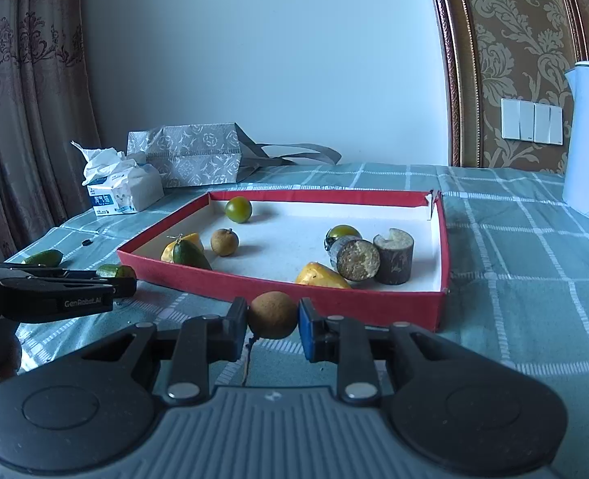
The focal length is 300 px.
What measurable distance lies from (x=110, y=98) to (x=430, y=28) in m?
1.13

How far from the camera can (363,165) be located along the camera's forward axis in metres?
0.59

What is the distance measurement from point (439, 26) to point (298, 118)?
1.461 ft

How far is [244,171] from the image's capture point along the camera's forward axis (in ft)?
1.91

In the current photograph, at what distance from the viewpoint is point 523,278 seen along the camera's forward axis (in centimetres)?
21.9

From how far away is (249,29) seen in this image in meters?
0.69

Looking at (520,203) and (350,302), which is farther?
(520,203)

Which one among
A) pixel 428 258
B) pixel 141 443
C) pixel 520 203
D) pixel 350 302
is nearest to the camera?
pixel 141 443

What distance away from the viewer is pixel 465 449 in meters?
0.04

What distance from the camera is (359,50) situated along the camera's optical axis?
2.080 ft

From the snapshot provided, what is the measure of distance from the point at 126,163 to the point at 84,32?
0.98 m

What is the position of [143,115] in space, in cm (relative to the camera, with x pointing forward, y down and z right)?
(92.9, -44.8, -53.7)

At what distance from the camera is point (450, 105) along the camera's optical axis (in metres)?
0.54

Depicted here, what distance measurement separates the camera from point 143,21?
29.61 inches

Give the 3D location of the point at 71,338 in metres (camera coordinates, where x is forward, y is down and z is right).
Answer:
(0.209, 0.092, -0.200)

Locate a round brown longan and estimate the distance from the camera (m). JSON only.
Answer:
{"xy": [272, 315], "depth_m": 0.118}

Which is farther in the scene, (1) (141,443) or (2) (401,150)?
(2) (401,150)

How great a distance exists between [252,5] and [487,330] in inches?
35.08
